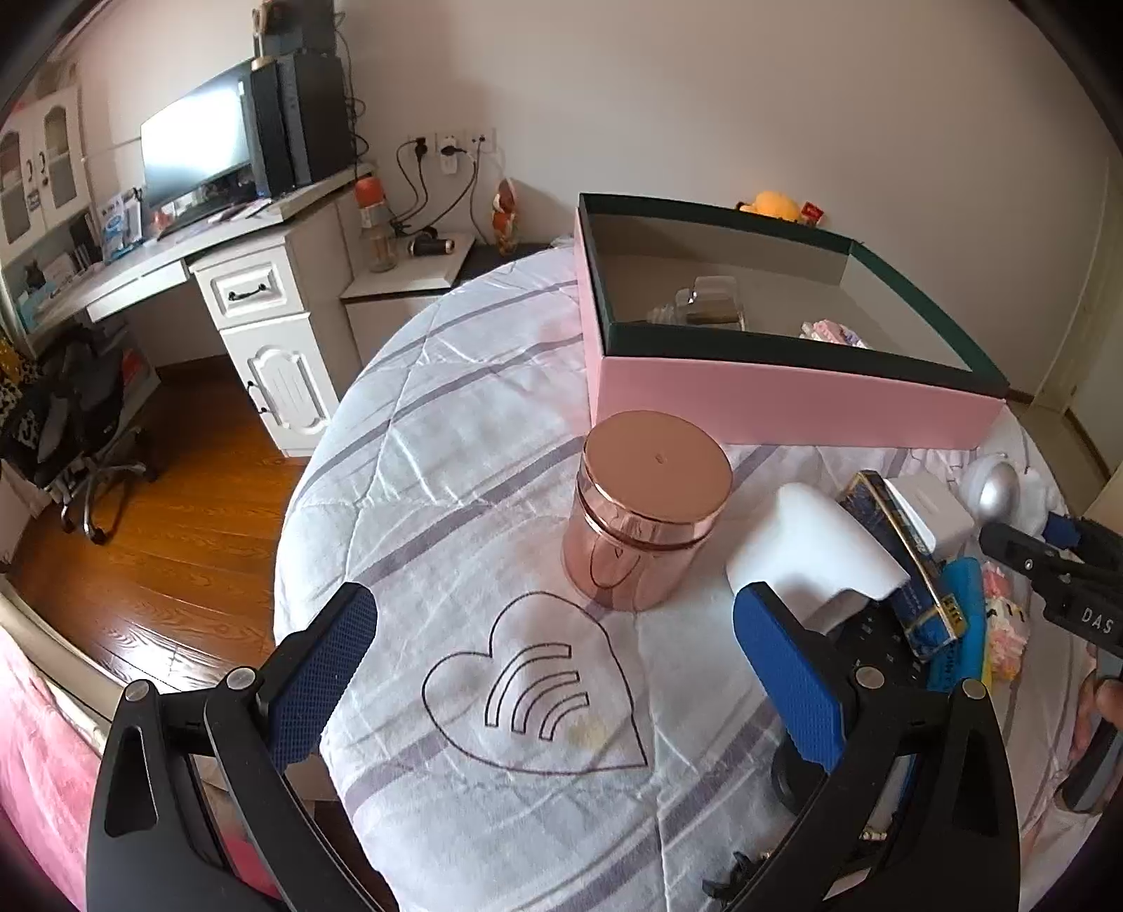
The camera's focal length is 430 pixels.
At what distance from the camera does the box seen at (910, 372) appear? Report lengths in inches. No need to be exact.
6 inches
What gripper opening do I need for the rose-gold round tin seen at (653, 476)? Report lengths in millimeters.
39 millimeters
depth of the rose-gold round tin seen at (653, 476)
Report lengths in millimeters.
116 millimeters
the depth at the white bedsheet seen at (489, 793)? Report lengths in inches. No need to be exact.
4 inches
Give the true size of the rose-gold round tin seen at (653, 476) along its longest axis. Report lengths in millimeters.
64 millimeters
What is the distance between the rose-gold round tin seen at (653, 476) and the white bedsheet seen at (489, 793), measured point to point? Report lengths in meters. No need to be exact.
0.10 meters
